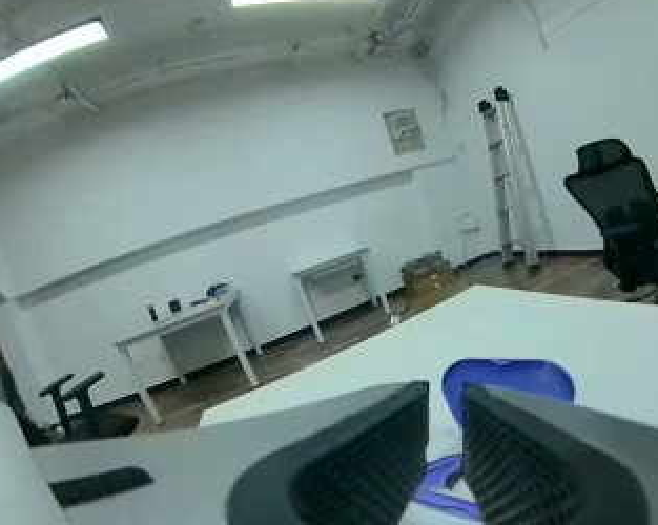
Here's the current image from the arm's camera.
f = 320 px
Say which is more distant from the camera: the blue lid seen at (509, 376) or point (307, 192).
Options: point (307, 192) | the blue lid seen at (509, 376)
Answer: point (307, 192)
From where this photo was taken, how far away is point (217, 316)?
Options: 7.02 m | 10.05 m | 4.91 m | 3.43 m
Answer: 3.43 m
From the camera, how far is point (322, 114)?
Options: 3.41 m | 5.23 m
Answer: 3.41 m
